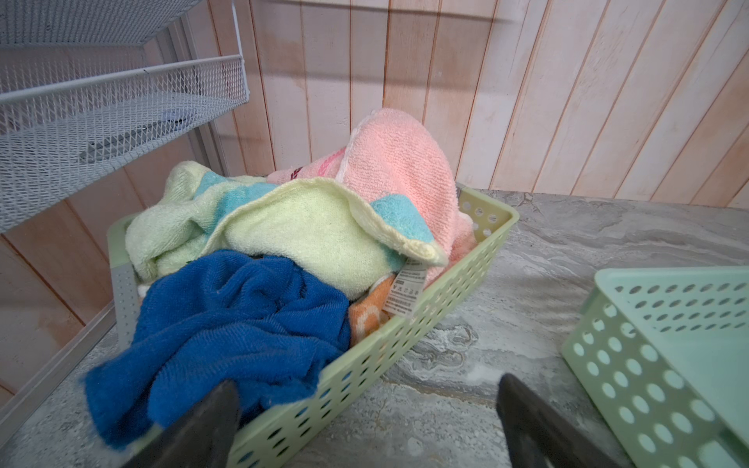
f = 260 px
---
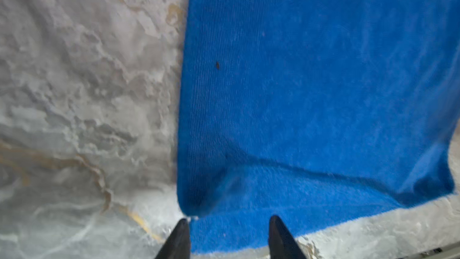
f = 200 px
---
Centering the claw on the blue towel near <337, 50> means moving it 6.9 cm to the right and 6.3 cm up.
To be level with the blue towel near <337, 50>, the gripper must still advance 6.6 cm.
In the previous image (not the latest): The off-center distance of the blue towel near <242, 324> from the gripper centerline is 5.6 cm to the left.
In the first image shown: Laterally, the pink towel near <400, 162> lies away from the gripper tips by 2.9 cm to the right.
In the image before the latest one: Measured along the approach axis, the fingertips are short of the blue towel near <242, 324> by 3.1 cm.
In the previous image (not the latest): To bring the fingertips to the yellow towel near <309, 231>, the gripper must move 3.6 cm to the left, 1.6 cm up and 9.4 cm forward.
